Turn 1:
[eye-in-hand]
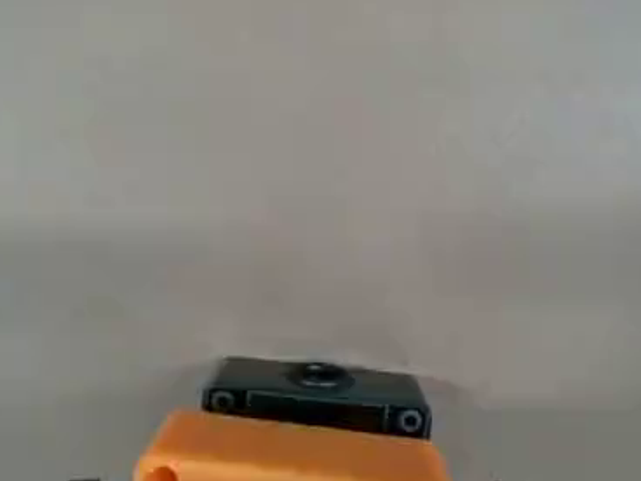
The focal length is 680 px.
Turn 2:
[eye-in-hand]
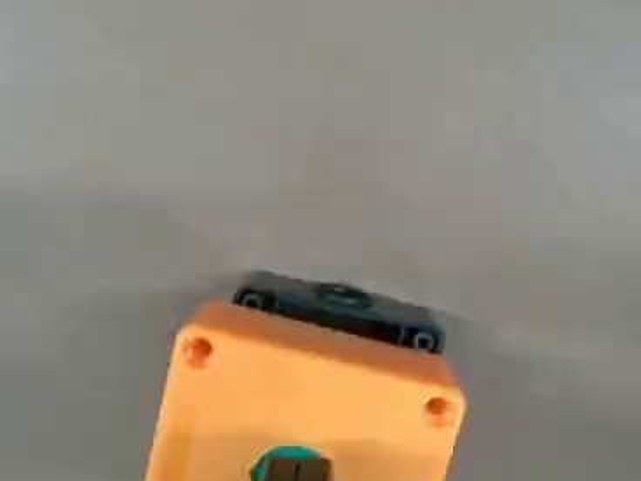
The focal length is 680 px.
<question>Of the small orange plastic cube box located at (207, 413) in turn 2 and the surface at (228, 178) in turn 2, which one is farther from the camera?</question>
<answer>The surface at (228, 178) in turn 2.</answer>
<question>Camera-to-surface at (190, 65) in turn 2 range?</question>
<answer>24.2 cm.</answer>
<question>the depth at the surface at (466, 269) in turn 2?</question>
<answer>24.5 cm.</answer>
